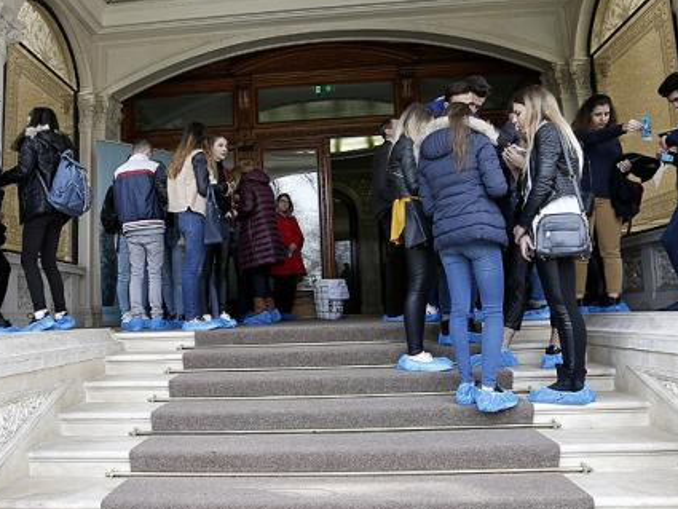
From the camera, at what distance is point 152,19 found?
25.9ft

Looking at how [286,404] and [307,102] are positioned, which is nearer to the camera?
[286,404]

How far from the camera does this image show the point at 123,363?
14.3ft

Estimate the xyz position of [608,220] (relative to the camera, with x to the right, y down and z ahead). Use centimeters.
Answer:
(186, -24, 494)

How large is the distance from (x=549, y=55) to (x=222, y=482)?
6.78 metres

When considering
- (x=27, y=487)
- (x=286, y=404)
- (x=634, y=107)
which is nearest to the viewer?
(x=27, y=487)

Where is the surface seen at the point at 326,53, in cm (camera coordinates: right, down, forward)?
(-18, -263, 883)

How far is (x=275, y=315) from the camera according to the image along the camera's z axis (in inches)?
243

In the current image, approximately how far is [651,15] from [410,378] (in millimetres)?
4625

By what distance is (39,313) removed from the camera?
4.36 meters

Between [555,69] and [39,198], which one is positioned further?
[555,69]

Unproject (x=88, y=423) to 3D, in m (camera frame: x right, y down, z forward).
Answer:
(-1.35, 0.91, 3.58)

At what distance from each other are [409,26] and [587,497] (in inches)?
258

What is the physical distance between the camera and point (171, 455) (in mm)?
3137

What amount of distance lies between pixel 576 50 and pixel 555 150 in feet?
16.1

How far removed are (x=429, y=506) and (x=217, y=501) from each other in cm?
83

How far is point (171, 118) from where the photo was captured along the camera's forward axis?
351 inches

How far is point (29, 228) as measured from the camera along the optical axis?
4.34 m

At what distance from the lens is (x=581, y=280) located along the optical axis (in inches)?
200

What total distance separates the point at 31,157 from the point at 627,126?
3987mm

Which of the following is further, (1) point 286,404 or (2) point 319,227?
(2) point 319,227

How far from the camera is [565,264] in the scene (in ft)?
11.8

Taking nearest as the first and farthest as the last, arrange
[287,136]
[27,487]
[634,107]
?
[27,487], [634,107], [287,136]
